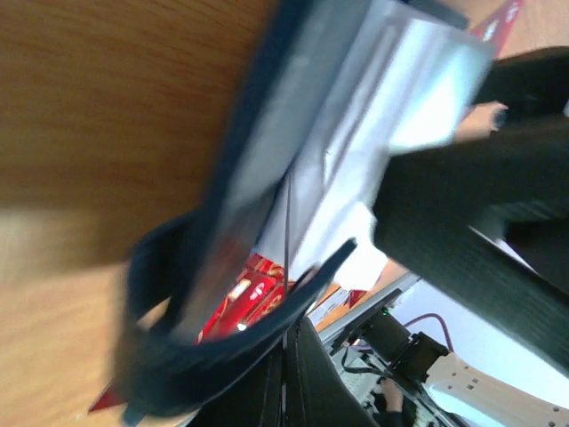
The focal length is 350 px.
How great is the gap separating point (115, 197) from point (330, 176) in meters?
0.059

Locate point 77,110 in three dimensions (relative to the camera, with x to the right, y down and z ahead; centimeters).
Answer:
(-3.8, -1.9, 6.5)

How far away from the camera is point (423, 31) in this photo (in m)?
0.088

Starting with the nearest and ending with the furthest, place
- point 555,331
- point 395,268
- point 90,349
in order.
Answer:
point 555,331
point 90,349
point 395,268

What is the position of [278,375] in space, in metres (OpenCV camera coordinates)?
(-0.001, 0.032, 0.066)

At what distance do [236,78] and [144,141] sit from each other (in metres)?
0.027

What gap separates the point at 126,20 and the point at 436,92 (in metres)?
0.081

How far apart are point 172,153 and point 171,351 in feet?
0.151

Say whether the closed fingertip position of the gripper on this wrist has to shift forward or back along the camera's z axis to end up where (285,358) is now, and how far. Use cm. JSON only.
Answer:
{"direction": "back", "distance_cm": 2.4}

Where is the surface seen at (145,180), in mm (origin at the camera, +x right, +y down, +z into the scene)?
(-34, -8, 86)

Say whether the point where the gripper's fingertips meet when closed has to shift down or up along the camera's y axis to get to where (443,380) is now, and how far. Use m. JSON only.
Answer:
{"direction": "down", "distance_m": 0.189}

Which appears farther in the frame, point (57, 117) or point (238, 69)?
point (238, 69)

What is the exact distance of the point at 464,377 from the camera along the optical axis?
17.33 inches

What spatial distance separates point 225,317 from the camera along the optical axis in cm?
16.9

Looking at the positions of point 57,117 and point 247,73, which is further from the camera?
point 247,73

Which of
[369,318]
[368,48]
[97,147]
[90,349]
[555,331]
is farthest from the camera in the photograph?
[369,318]

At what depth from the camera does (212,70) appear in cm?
7.9

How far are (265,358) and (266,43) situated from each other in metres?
0.069

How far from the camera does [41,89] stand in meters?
0.058

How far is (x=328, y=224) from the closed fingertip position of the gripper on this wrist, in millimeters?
38

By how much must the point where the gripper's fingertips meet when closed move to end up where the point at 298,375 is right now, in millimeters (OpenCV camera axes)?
(2, -4, -32)

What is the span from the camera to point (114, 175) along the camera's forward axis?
79 millimetres

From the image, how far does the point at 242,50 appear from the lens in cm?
8.1

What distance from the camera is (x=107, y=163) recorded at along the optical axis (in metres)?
0.076

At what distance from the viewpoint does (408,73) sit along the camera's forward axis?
93mm

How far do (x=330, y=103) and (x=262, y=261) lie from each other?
0.085 m
